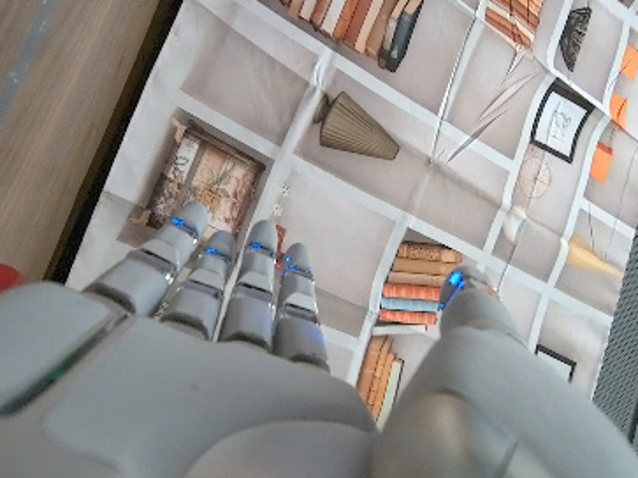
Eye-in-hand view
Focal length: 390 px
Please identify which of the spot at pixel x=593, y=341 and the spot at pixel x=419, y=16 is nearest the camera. The spot at pixel x=419, y=16.
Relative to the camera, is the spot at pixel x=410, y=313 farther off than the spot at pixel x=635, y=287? No.
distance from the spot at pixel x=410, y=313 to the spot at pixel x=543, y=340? 0.260 meters.
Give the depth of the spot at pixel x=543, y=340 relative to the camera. 0.665 meters.
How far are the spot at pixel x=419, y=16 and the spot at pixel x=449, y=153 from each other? 0.195 meters.
